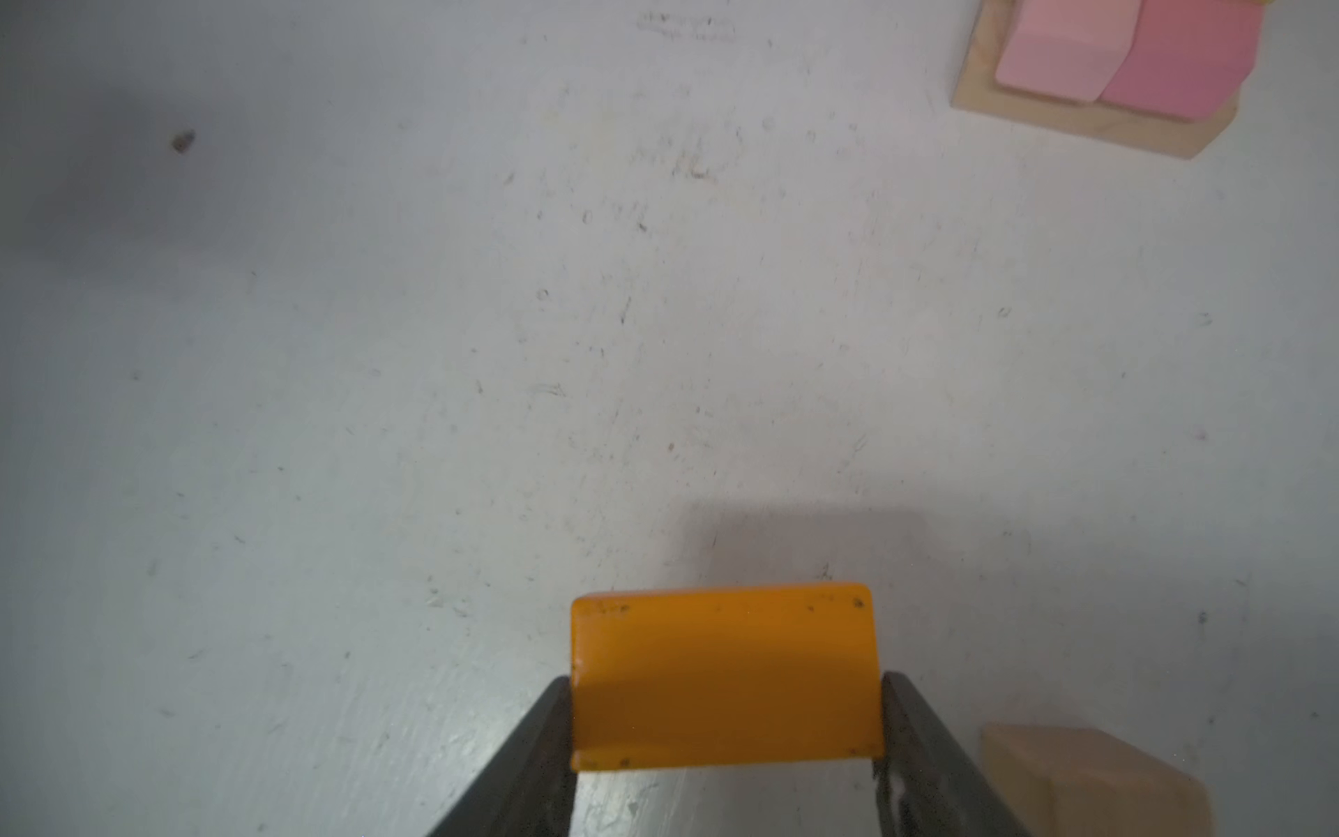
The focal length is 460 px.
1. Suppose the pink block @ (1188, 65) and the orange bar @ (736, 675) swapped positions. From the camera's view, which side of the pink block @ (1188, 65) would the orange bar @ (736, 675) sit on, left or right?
Right
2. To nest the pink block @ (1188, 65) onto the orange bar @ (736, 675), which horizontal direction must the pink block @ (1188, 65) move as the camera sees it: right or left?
Left
